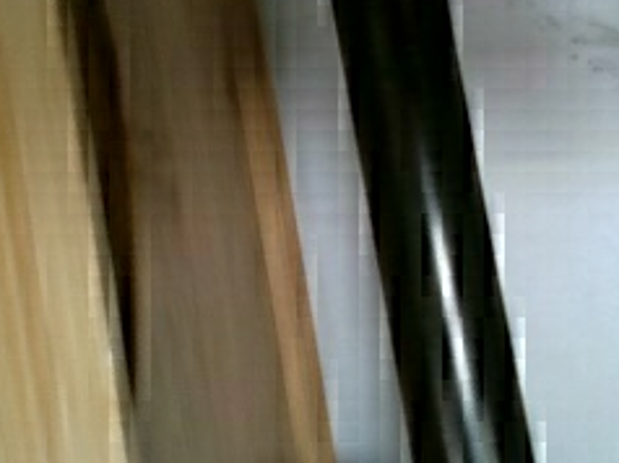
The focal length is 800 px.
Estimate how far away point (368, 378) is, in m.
0.225
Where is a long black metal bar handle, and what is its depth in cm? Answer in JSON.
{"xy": [451, 331], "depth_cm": 13.5}
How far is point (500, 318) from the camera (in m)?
0.139
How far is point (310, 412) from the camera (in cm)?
21.6
